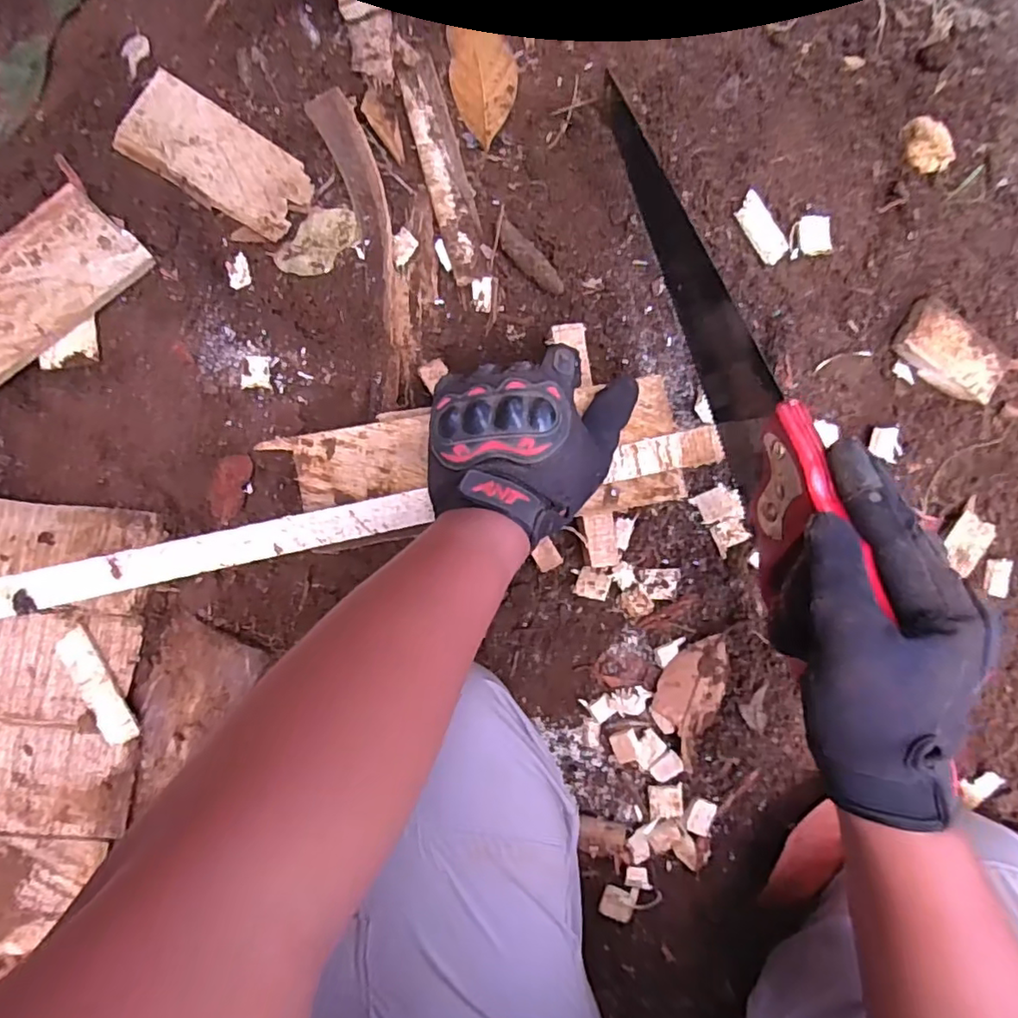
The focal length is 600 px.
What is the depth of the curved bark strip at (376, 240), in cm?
49.3
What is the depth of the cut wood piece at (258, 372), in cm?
50.1
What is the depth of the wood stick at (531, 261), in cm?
49.1
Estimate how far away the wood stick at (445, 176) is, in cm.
50.5
